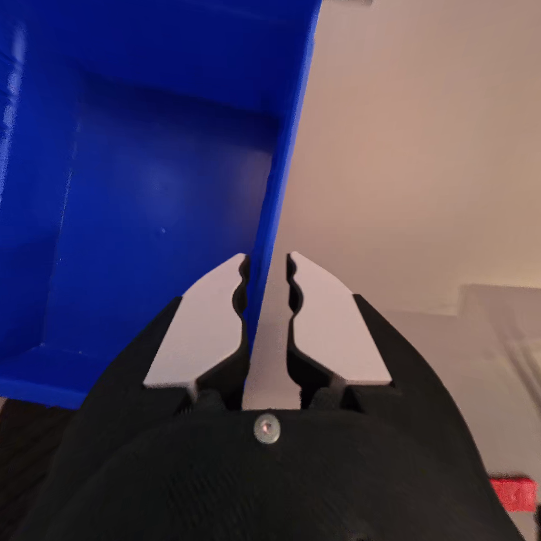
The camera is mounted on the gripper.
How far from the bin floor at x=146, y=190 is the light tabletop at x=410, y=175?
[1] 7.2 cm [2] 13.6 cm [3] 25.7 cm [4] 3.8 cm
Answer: 3
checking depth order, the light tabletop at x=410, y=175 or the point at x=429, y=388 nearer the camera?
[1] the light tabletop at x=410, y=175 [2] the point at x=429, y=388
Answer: 2
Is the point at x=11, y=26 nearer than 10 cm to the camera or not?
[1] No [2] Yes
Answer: 1
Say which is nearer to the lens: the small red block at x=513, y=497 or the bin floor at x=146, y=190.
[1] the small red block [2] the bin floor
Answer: 2
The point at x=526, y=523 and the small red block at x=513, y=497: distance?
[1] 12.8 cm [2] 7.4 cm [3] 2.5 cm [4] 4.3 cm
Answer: 4
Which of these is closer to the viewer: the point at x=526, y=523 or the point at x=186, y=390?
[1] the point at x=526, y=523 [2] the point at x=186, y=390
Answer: 2
